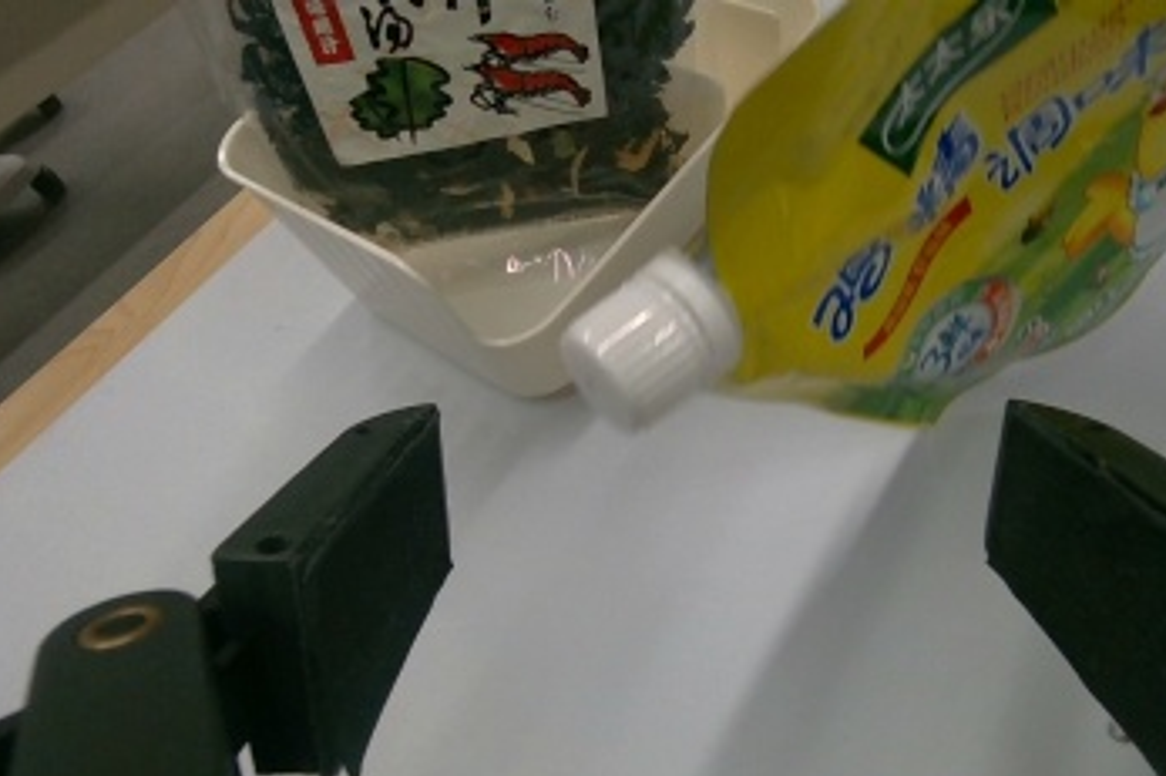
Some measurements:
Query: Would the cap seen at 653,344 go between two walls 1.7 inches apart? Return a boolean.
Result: true
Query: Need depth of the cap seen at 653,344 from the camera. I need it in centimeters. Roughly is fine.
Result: 10
